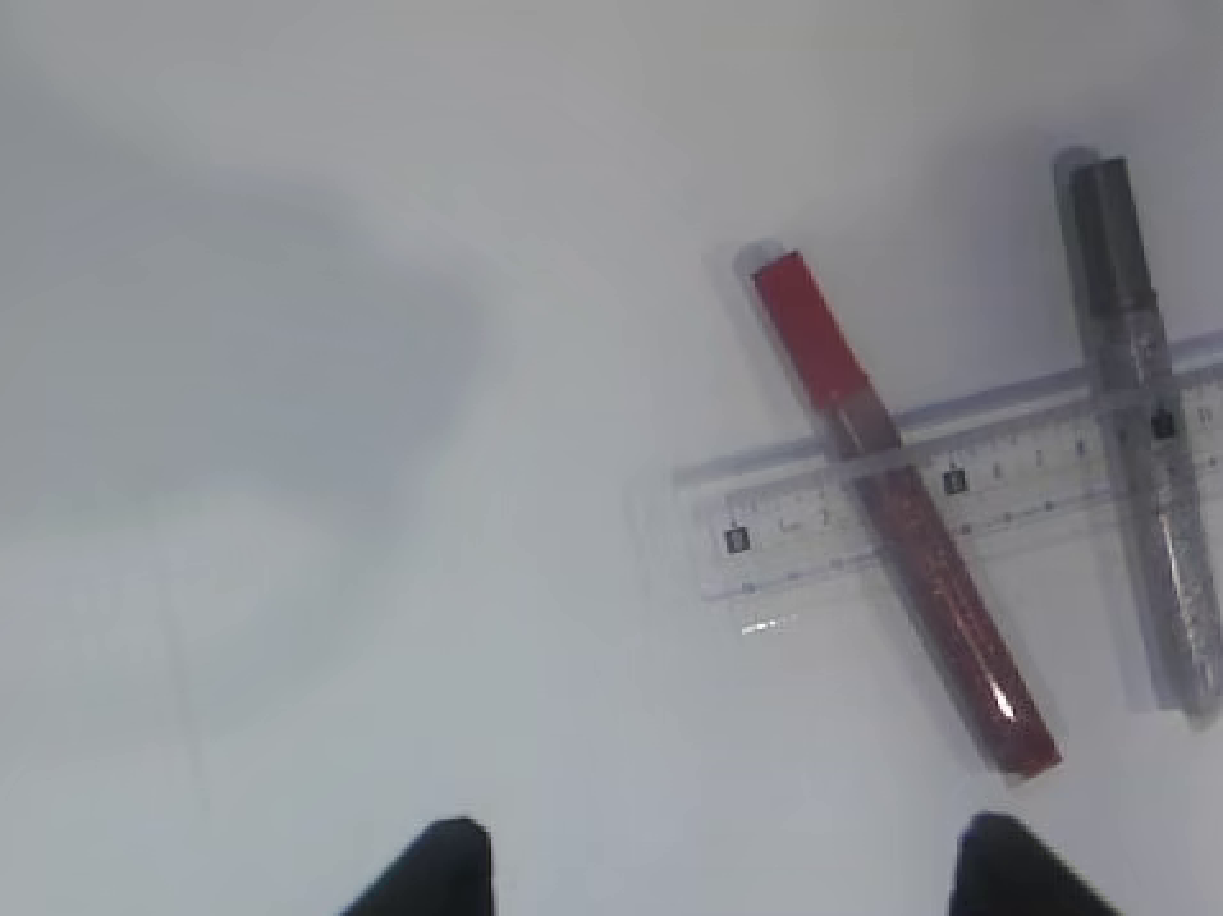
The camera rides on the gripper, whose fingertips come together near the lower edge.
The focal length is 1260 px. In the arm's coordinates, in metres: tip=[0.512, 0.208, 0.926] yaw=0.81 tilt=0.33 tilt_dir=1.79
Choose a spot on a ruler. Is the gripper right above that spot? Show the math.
Ruler: pixel (1017, 466)
Going straight down, the gripper lands at: (584, 649)
Gap right in the picture ~ 0.097 m
Gap up in the picture ~ 0.040 m
Picture right, in the arm's axes = (cos(yaw), sin(yaw)) = (cos(0.81), sin(0.81)) = (0.689, 0.724)
Picture up, in the arm's axes = (-sin(yaw), cos(yaw)) = (-0.724, 0.689)
Move = gap right * picture right + gap up * picture up = 0.097 * (0.689, 0.724) + 0.040 * (-0.724, 0.689) = (0.038, 0.098) m
New position = tip + move = (0.512, 0.208) + (0.038, 0.098) = (0.550, 0.306) m
Length of the move = sqrt(0.038**2 + 0.098**2) = 0.105 m
Lined up (within 0.02 m)? 0.105 >= 0.02, so no
